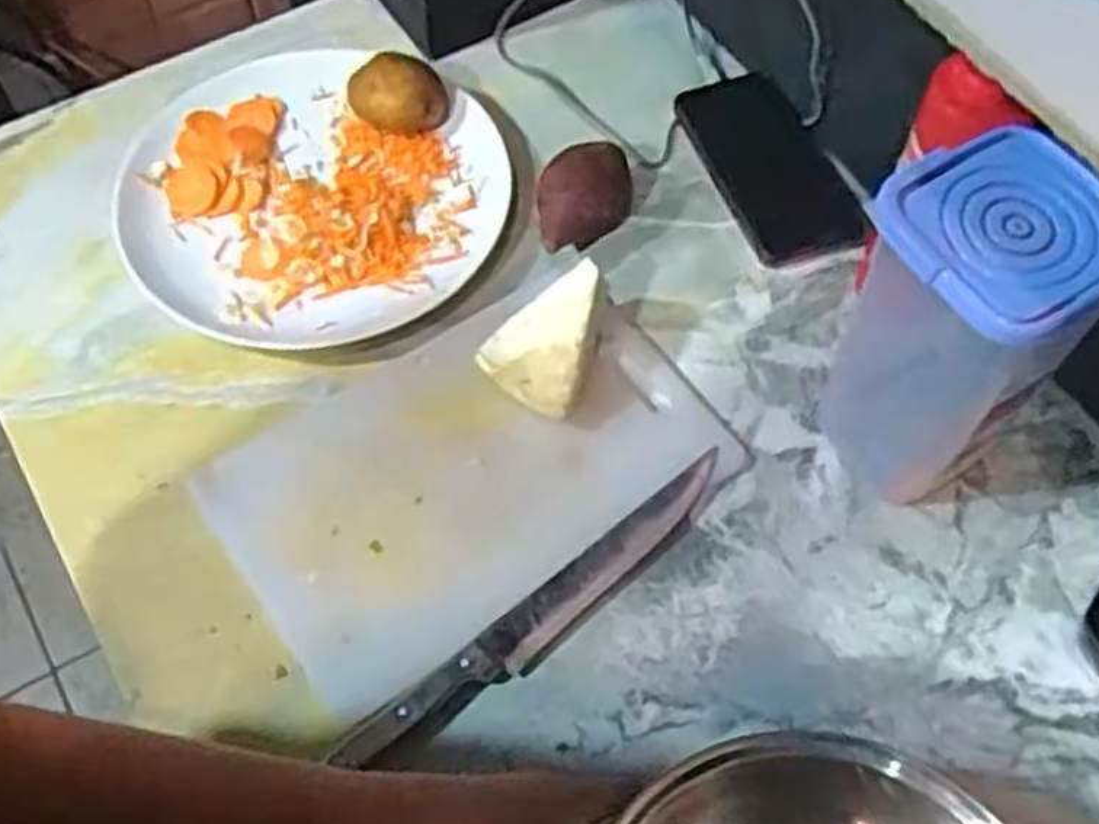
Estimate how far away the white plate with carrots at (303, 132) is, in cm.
74.7
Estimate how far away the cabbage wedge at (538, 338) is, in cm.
66.3
